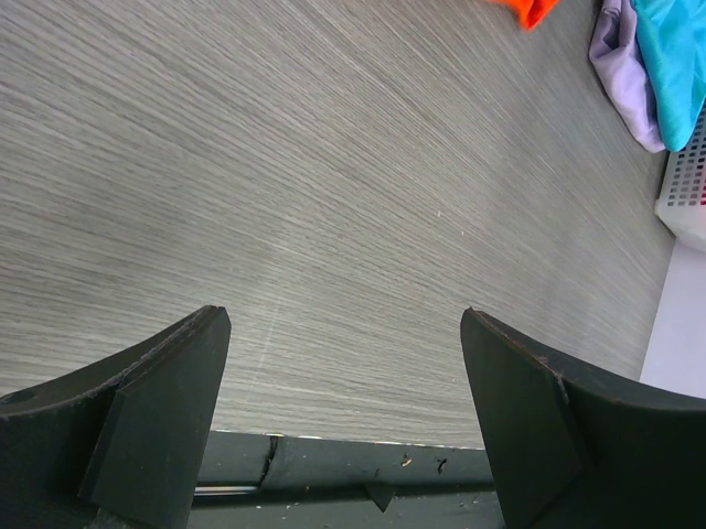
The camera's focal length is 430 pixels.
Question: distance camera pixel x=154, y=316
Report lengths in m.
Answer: 0.200 meters.

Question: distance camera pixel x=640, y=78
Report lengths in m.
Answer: 0.478 meters.

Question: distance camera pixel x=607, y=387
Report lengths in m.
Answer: 0.079 meters.

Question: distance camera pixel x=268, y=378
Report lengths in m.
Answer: 0.245 meters.

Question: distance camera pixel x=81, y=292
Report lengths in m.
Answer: 0.179 meters.

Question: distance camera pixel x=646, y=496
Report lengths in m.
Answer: 0.061 meters.

